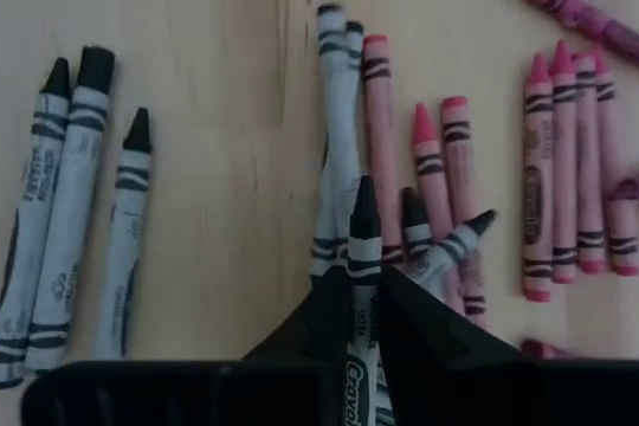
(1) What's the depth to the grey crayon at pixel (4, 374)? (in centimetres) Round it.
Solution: From the viewpoint of this photo, the grey crayon at pixel (4, 374) is 10 cm away.
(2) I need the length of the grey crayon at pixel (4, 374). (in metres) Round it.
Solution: At its longest, the grey crayon at pixel (4, 374) measures roughly 0.09 m.
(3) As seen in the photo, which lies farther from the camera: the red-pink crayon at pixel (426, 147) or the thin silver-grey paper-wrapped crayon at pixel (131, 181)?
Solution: Between the red-pink crayon at pixel (426, 147) and the thin silver-grey paper-wrapped crayon at pixel (131, 181), the object deeper in the scene is the red-pink crayon.
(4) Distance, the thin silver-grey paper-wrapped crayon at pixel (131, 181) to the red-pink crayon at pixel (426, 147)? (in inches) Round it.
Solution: The estimated distance from the red-pink crayon at pixel (426, 147) to the thin silver-grey paper-wrapped crayon at pixel (131, 181) is 4 in.
